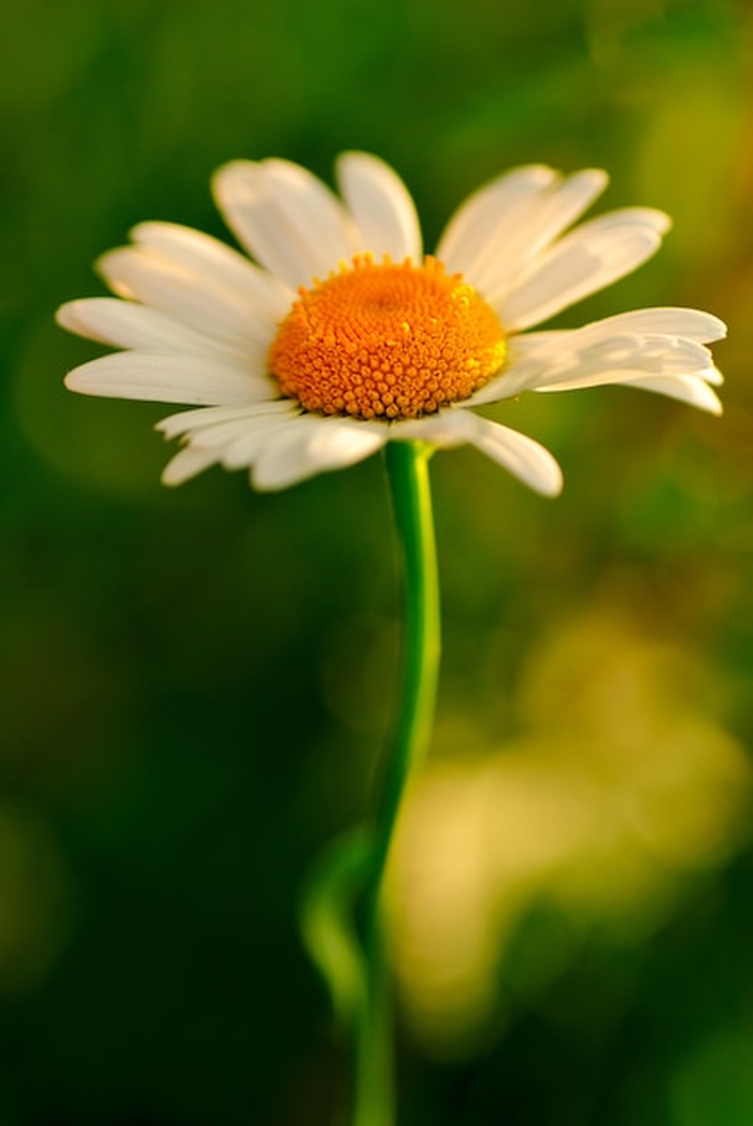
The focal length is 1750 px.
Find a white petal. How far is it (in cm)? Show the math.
Location: (168, 380)
Edges: (70, 373), (277, 389)
Span in the image = sqrt((277 - 70)^2 + (389 - 373)^2) = 208 px
Actual span: about 1.5 cm
Depth = focal length * actual span / span in the image = 1750 * 1.5 / 208 = 12.6 cm
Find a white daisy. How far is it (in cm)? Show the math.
Location: (376, 321)
Edges: (74, 331), (710, 315)
Span in the image = sqrt((710 - 74)^2 + (331 - 315)^2) = 636 px
Actual span: about 4.8 cm
Depth = focal length * actual span / span in the image = 1750 * 4.8 / 636 = 13.2 cm
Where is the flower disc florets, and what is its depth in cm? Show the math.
Location: (387, 340)
Edges: (270, 353), (502, 330)
Span in the image = sqrt((502 - 270)^2 + (353 - 330)^2) = 233 px
Actual span: about 1.7 cm
Depth = focal length * actual span / span in the image = 1750 * 1.7 / 233 = 12.8 cm
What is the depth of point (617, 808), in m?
0.172
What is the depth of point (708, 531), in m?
0.165
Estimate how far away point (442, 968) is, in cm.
16.9
